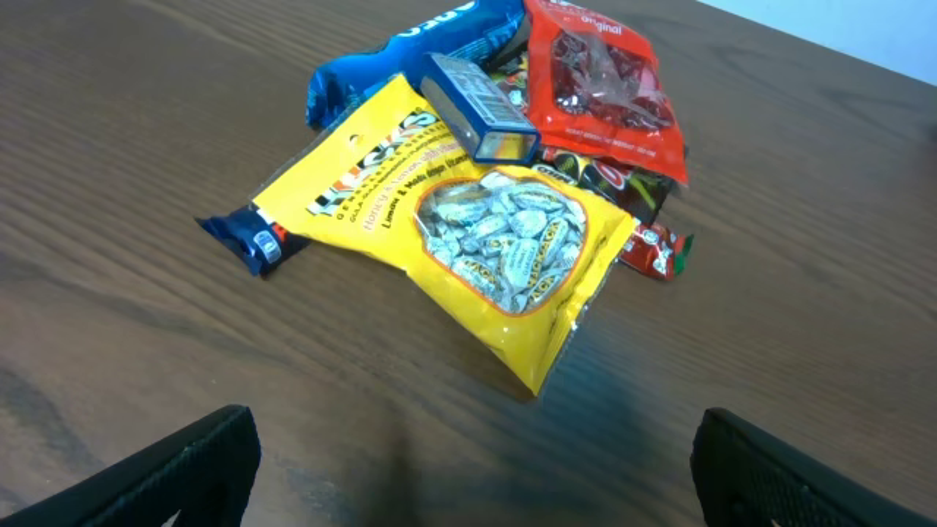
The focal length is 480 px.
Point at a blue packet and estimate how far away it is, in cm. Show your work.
Pixel: (470, 31)
Edge pixels: (402, 32), (421, 78)
Size in pixels = √((421 − 402)² + (78 − 32)²) = 50 px
Actual size ≈ 2.9 cm
Depth = focal length × actual size ÷ size in pixels = 480 × 2.9 ÷ 50 = 27.8 cm
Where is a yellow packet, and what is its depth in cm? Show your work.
Pixel: (502, 239)
Edge pixels: (326, 139), (584, 305)
Size in pixels = √((584 − 326)² + (305 − 139)²) = 307 px
Actual size ≈ 15.4 cm
Depth = focal length × actual size ÷ size in pixels = 480 × 15.4 ÷ 307 = 24.1 cm
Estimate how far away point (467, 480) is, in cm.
19.0
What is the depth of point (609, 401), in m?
0.221
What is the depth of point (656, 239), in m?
0.258
